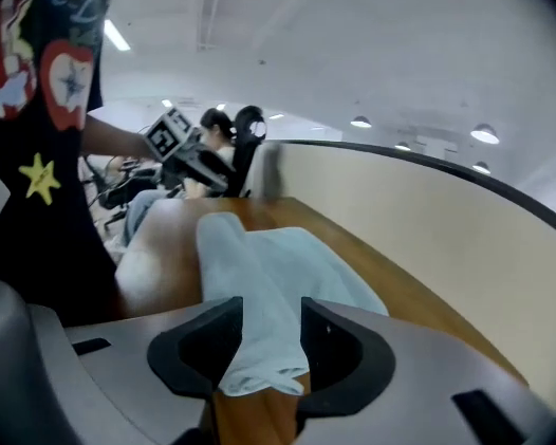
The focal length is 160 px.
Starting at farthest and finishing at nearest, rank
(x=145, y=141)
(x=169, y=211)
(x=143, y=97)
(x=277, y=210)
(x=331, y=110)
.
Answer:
(x=331, y=110)
(x=143, y=97)
(x=277, y=210)
(x=169, y=211)
(x=145, y=141)

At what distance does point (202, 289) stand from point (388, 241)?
0.44 metres

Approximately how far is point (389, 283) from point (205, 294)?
0.35 meters

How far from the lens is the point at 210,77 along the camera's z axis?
100.09 inches

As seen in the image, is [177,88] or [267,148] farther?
[177,88]

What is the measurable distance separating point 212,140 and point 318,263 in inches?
32.21

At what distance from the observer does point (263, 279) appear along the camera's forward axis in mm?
254

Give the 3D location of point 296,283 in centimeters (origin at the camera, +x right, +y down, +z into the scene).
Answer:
(3.2, 10.3, 25.8)

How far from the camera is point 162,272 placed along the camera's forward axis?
8.81 inches

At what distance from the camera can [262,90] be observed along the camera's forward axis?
307.6 cm

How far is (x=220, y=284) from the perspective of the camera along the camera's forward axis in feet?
0.74

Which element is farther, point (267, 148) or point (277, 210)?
point (267, 148)

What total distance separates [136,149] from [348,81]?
4.78 metres

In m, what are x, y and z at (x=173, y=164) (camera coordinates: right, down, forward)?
(-0.195, -0.110, 0.255)

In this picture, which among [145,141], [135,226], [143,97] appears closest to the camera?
[145,141]

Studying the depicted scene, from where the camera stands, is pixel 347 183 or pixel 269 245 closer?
pixel 269 245

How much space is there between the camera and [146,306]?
16.3 centimetres

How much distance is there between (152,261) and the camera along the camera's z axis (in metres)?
0.24

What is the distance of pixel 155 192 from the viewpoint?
0.79 metres

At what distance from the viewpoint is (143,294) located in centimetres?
17.7

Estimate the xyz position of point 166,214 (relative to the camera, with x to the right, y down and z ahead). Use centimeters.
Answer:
(-32.5, -2.4, 40.5)

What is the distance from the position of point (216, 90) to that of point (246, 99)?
0.75 metres

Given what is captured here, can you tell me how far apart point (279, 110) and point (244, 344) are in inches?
178.59
